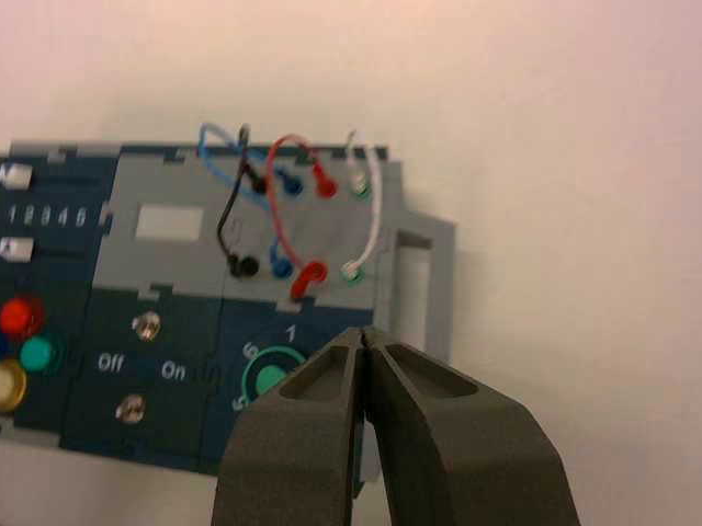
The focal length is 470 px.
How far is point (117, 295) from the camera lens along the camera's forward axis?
1.030ft

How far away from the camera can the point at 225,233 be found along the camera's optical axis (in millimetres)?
312

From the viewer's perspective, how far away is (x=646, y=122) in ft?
1.224

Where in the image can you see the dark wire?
(226, 215)

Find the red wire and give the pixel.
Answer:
(272, 197)

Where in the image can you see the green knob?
(271,378)

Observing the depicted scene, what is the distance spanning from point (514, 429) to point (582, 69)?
0.403 m

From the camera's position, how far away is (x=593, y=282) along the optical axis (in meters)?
0.352

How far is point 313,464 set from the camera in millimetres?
70

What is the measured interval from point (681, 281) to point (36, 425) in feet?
1.514

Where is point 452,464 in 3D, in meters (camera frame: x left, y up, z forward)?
(-0.015, -0.030, 0.070)

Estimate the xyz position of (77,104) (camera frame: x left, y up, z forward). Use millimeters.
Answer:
(279, 162, 463)

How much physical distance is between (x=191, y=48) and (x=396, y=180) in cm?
29.2

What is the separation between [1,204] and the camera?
0.344 meters

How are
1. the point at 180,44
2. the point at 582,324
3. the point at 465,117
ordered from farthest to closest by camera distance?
the point at 180,44 > the point at 465,117 > the point at 582,324

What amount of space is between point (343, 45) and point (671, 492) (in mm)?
434

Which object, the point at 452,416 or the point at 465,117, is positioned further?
the point at 465,117

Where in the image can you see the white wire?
[377, 203]

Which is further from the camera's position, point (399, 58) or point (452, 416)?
point (399, 58)

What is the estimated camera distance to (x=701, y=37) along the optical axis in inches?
15.03

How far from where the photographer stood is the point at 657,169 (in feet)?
1.194
